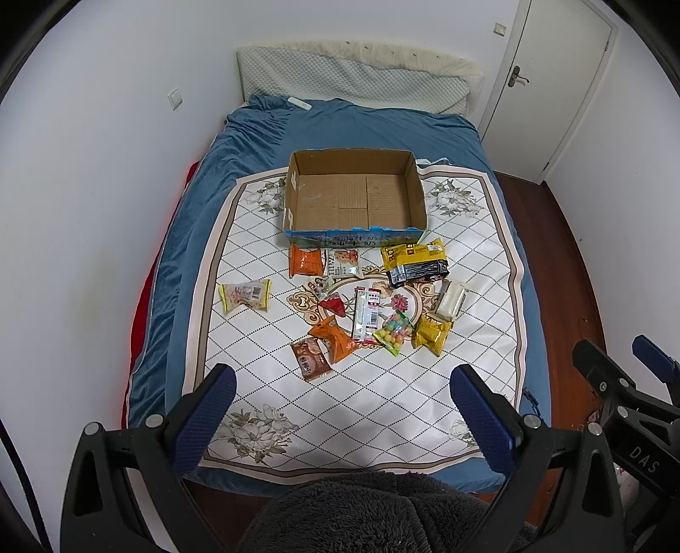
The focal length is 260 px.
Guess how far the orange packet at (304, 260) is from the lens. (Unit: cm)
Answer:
approx. 52.0 centimeters
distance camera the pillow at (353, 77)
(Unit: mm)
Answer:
approx. 1222 millimeters
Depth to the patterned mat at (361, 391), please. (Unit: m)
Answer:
approx. 0.409 meters
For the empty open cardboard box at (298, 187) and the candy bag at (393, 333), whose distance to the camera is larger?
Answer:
the empty open cardboard box
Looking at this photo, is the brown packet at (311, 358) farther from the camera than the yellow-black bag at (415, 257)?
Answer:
no
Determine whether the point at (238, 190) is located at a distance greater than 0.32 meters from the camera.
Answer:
yes
